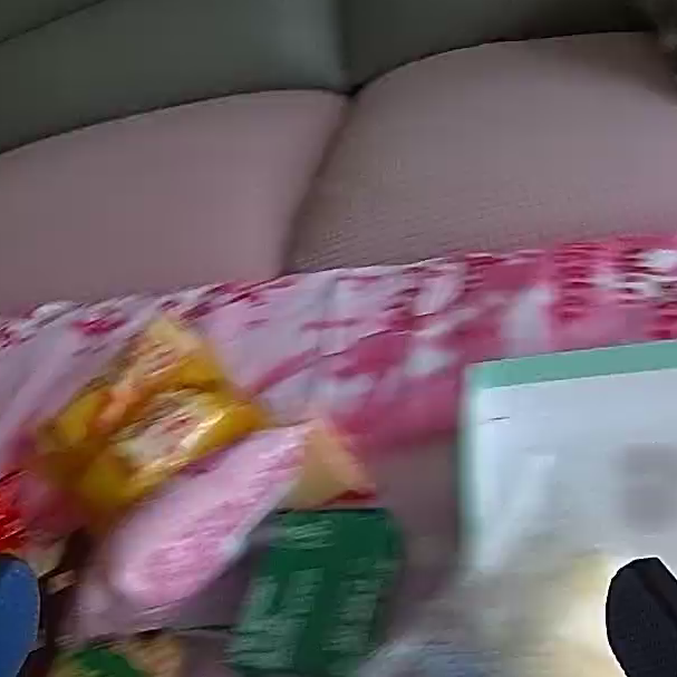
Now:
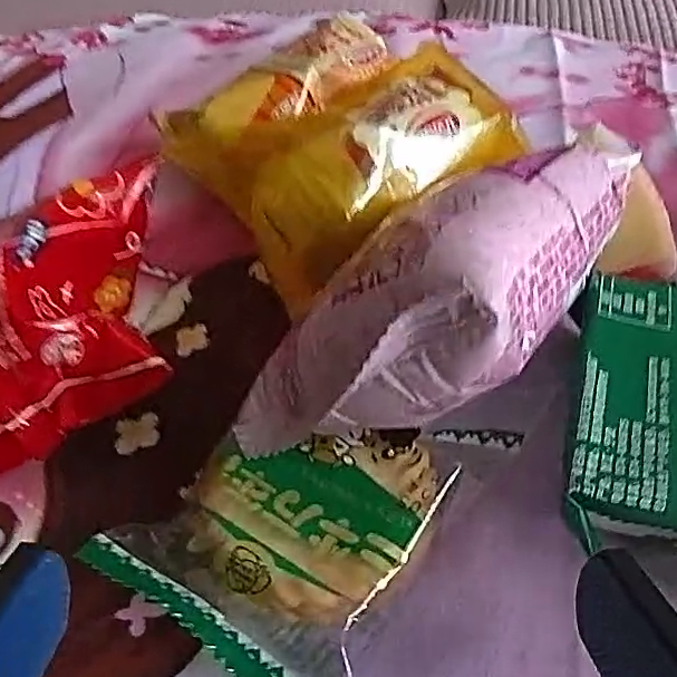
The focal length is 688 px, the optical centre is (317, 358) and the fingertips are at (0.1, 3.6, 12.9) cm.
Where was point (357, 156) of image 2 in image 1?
[123, 464]
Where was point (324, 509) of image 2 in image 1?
out of view
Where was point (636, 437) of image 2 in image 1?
[280, 624]
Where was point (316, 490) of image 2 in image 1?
[107, 668]
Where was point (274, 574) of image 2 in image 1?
out of view
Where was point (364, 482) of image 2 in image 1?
[129, 662]
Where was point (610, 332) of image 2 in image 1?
[283, 556]
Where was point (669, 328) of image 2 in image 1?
[330, 545]
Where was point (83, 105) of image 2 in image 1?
out of view
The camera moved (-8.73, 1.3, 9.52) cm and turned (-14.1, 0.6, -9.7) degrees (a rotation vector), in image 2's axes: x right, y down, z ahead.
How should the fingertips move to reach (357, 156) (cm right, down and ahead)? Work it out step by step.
Match in image 1: (123, 464)
Lens distortion: small
Without the rotation = (123, 464) rotated by (14.1, -0.6, 9.7) degrees = (115, 260)
Parallax in x = 115 - 357 = -242 px
Pixels from centre = 115 - 317 = -202 px
Depth = (focal length * move right - pixels from centre * move ahead) / parallax = (688 * (-8.73) - (-202) * 9.52) / (-242) = (-6006.24 - (-1923.04)) / (-242) = -4083.2 / (-242) = 16.9 cm
Right of the camera = (x - centre x) * depth / focal length = (357 - 317) * 16.9 / 688 = 1.0 cm
Down from the camera = (y - centre y) * depth / focal length = (156 - 358) * 16.9 / 688 = -5.0 cm
From the fingertips = (right, down, depth) - fingertips = (1.0, -5.0, 16.9) - (0.1, 3.6, 12.9) = (0.9, -8.6, 4.0) cm
Between the fingers? no
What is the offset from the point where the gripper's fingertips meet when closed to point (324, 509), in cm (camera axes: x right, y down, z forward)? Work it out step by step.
Match in image 1: out of view, so can't triangulate
Depth by eye ~ 13.1 cm
Right of the camera = (x - centre x) * depth / focal length = (324 - 317) * 13.1 / 688 = 0.1 cm
Down from the camera = (y - centre y) * depth / focal length = (509 - 358) * 13.1 / 688 = 2.9 cm
From the fingertips = (right, down, depth) - fingertips = (0.1, 2.9, 13.1) - (0.1, 3.6, 12.9) = (0.0, -0.7, 0.2) cm
Between the fingers? yes
